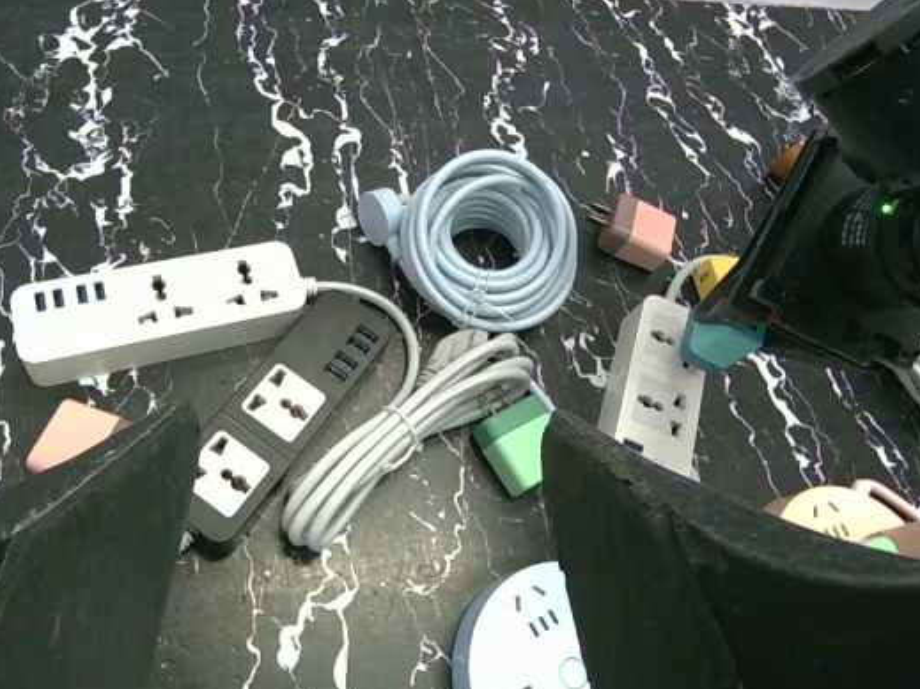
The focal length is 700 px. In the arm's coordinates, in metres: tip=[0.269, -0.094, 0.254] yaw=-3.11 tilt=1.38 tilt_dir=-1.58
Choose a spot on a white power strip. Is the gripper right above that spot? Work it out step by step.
White power strip: pixel (117, 319)
Spot straight below the gripper: (280, 596)
Error right in the picture ≈ -0.100 m
Error up in the picture ≈ 0.136 m
Picture right, in the arm's axes = (cos(yaw), sin(yaw)) = (cos(-3.11), sin(-3.11)) = (-1.000, -0.032)
Picture up, in the arm's axes = (-sin(yaw), cos(yaw)) = (0.032, -1.000)
Move = error right × picture right + error up × picture up = -0.100 × (-1.000, -0.032) + 0.136 × (0.032, -1.000) = (0.104, -0.133) m
New position = tip + move = (0.269, -0.094) + (0.104, -0.133) = (0.373, -0.227) m
Distance to move = √(0.104² + (-0.133)²) = 0.169 m
Lined up (within 0.02 m)? 0.169 ≥ 0.02, so no
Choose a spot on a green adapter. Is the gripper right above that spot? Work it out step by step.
Green adapter: pixel (507, 438)
Spot straight below the gripper: (280, 596)
Error right in the picture ≈ 0.120 m
Error up in the picture ≈ 0.085 m
Picture right, in the arm's axes = (cos(yaw), sin(yaw)) = (cos(-3.11), sin(-3.11)) = (-1.000, -0.032)
Picture up, in the arm's axes = (-sin(yaw), cos(yaw)) = (0.032, -1.000)
Move = error right × picture right + error up × picture up = 0.120 × (-1.000, -0.032) + 0.085 × (0.032, -1.000) = (-0.117, -0.089) m
New position = tip + move = (0.269, -0.094) + (-0.117, -0.089) = (0.152, -0.183) m
Distance to move = √((-0.117)² + (-0.089)²) = 0.147 m
Lined up (within 0.02 m)? 0.147 ≥ 0.02, so no
